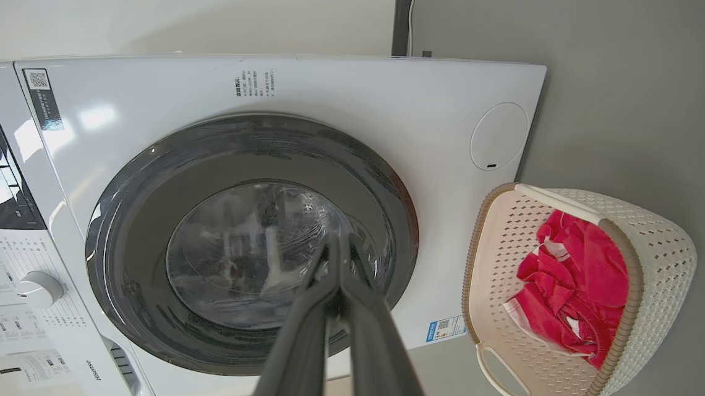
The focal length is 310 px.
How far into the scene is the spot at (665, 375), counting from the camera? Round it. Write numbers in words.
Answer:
Forty centimetres
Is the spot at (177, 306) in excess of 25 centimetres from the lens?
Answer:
Yes
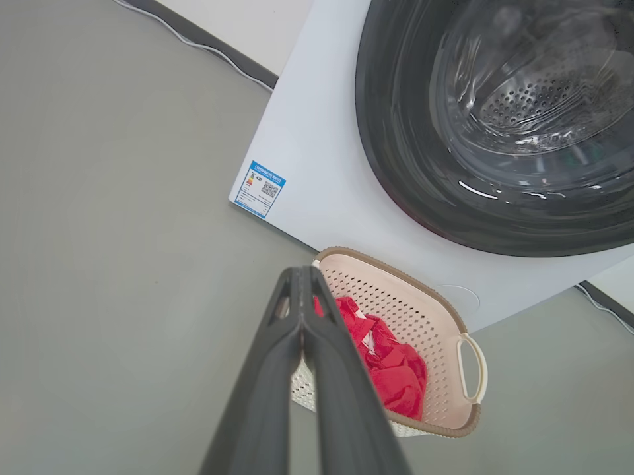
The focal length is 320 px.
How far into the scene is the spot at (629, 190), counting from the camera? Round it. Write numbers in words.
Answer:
Forty-seven centimetres
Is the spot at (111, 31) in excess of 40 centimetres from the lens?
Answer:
Yes
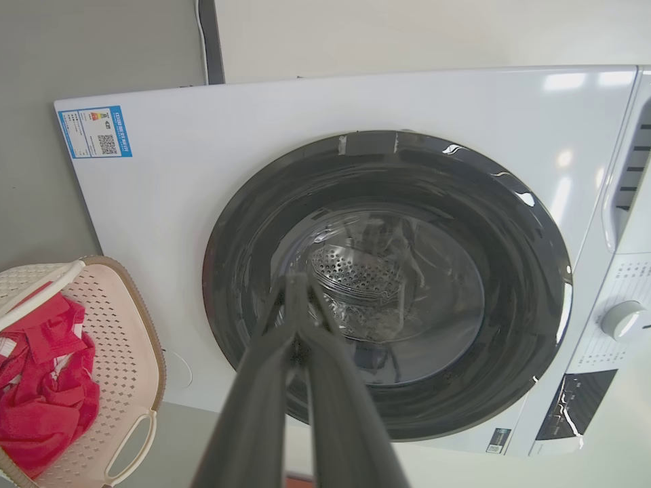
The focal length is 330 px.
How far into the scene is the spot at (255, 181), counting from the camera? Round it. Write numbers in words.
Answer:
Forty-six centimetres
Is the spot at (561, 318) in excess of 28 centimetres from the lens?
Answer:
Yes
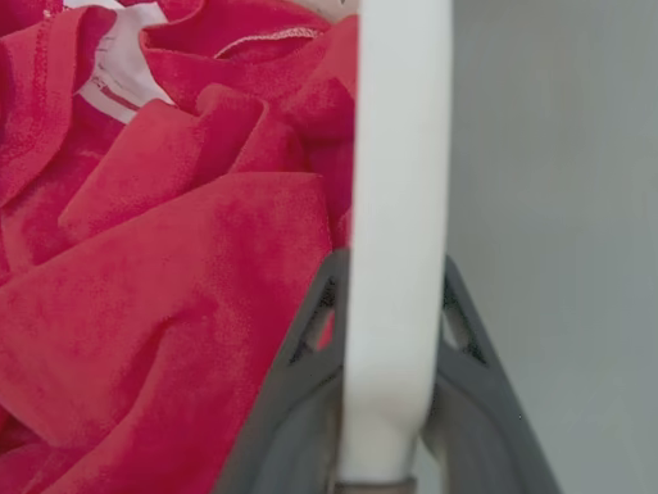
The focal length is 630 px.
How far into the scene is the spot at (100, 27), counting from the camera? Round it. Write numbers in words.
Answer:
Nineteen centimetres
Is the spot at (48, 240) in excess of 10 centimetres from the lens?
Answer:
Yes
